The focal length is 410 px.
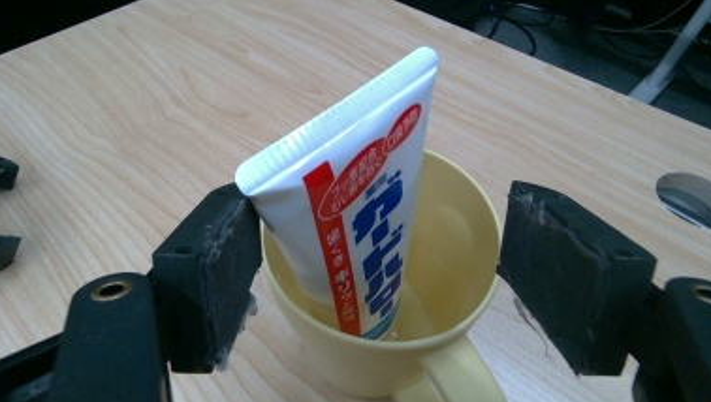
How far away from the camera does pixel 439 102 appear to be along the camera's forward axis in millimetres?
344

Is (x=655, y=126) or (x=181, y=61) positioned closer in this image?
(x=655, y=126)

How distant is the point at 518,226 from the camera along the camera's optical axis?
0.306 feet

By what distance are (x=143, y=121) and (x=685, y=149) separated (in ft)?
1.394

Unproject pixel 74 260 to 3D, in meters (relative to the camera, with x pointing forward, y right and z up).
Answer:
(0.251, -0.175, -0.037)

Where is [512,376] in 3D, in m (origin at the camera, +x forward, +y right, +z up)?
(0.210, 0.080, -0.090)

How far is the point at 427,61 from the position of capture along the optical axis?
0.333ft

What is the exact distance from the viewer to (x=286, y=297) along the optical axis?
0.131 metres

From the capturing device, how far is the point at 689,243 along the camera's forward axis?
260 millimetres

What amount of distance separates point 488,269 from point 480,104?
0.232 m

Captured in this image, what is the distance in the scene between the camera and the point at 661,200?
29.4 centimetres

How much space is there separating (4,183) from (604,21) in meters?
1.987

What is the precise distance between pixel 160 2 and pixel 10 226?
30.4cm

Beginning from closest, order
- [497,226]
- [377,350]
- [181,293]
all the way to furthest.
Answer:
[181,293] < [377,350] < [497,226]

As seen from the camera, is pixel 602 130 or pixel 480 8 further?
pixel 480 8

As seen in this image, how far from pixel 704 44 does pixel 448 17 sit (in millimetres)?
955

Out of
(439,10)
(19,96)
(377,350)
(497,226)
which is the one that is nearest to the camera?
(377,350)

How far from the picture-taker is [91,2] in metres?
0.739

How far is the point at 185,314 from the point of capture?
7.0 centimetres

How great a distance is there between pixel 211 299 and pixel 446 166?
11.7 centimetres

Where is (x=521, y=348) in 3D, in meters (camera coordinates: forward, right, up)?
(0.219, 0.089, -0.078)

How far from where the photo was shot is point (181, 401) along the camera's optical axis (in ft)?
0.661

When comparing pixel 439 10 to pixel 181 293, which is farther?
pixel 439 10
